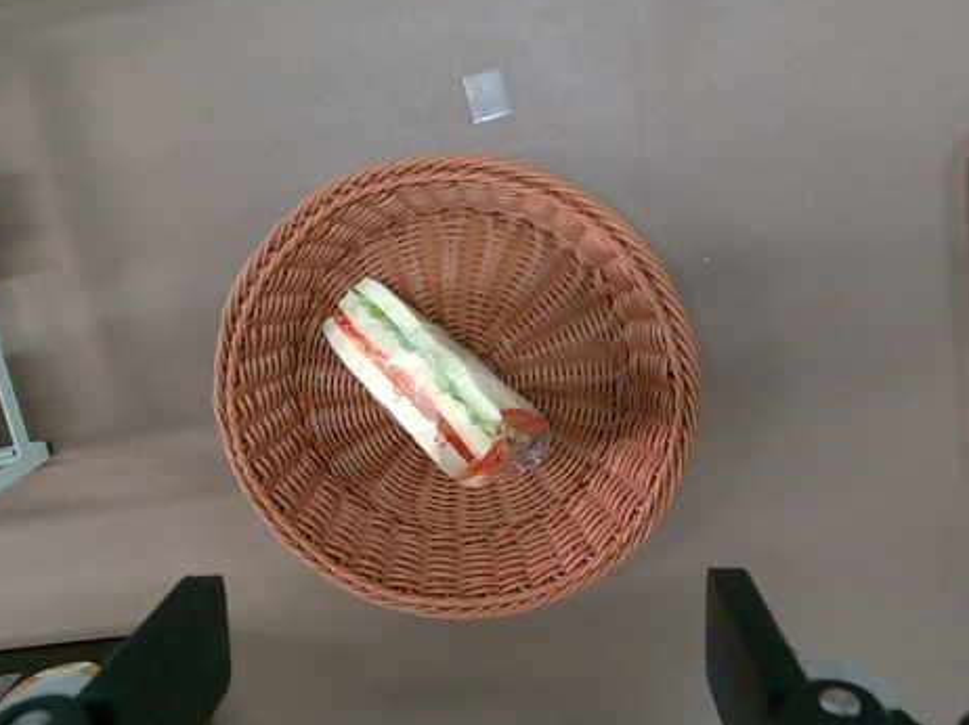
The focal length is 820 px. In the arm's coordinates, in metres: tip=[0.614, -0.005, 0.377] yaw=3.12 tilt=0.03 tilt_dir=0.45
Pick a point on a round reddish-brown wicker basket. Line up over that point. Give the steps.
Round reddish-brown wicker basket: at (500, 248)
Spot straight below the gripper: (515, 265)
Offset right in the picture ≈ -0.010 m
Offset up in the picture ≈ 0.011 m
Picture right, in the arm's axes = (cos(yaw), sin(yaw)) = (cos(3.12), sin(3.12)) = (-1.000, 0.022)
Picture up, in the arm's axes = (-sin(yaw), cos(yaw)) = (-0.022, -1.000)
Move = offset right * picture right + offset up * picture up = -0.010 * (-1.000, 0.022) + 0.011 * (-0.022, -1.000) = (0.010, -0.011) m
New position = tip + move = (0.614, -0.005) + (0.010, -0.011) = (0.624, -0.016) m
Length of the move = sqrt(0.010^2 + (-0.011)^2) = 0.015 m
Lined up before moving (within 0.02 m)? 0.015 < 0.02, so yes
